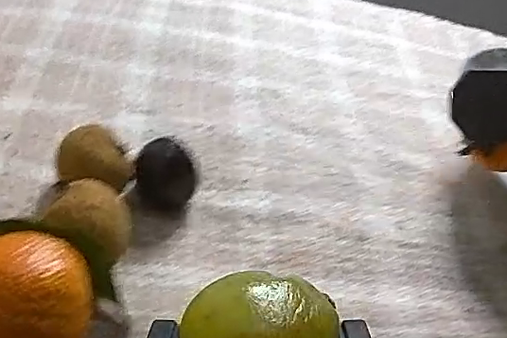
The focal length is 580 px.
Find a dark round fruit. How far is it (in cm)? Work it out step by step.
Position in the image: (166, 170)
Endpoints: (165, 214), (167, 136)
Span in pixels = sqrt((167 - 165)^2 + (214 - 136)^2) = 78 px
Real span: about 2.6 cm
Depth = focal length * real span / span in pixels = 580 * 2.6 / 78 = 19.3 cm
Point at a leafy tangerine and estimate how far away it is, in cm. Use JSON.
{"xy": [24, 305], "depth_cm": 12.1}
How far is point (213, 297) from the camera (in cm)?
11.4
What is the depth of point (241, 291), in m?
0.113
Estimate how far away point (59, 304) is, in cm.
12.7
